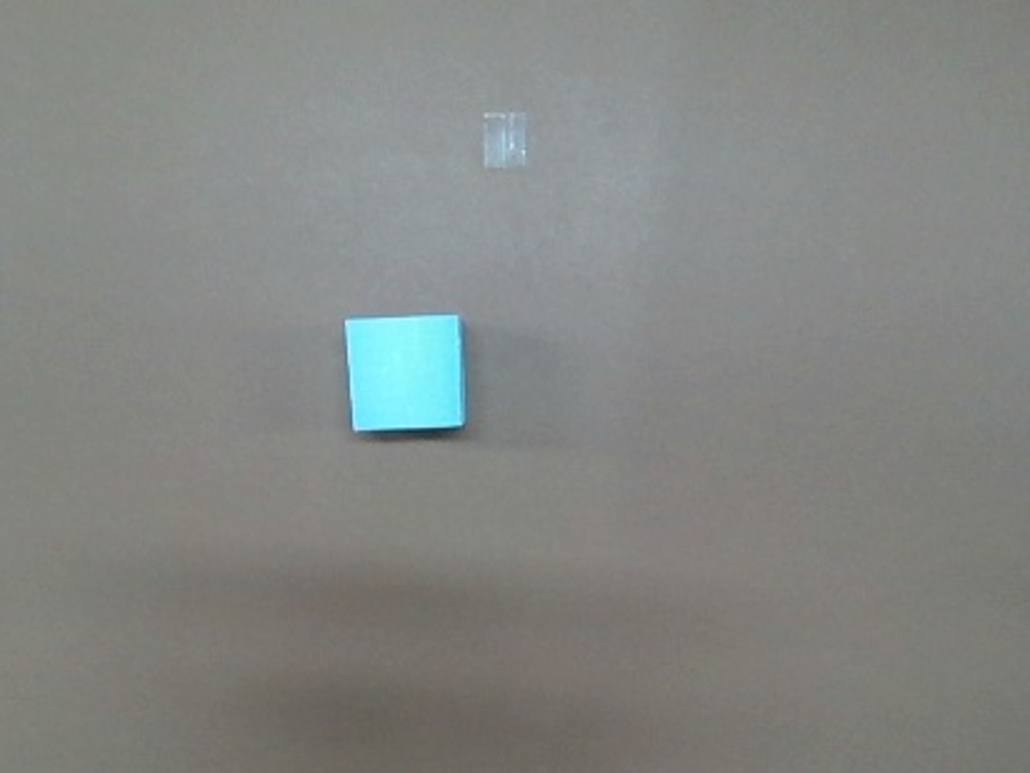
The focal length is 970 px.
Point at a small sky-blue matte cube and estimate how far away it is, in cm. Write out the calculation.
Pixel: (408, 371)
Edges: (350, 375), (464, 371)
Size in pixels = √((464 − 350)² + (375 − 371)²) = 114 px
Physical size ≈ 6.3 cm
Depth = focal length × physical size ÷ size in pixels = 970 × 6.3 ÷ 114 = 53.6 cm
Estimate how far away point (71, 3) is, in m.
0.551
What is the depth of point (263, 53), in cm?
55.5
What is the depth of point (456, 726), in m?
0.621
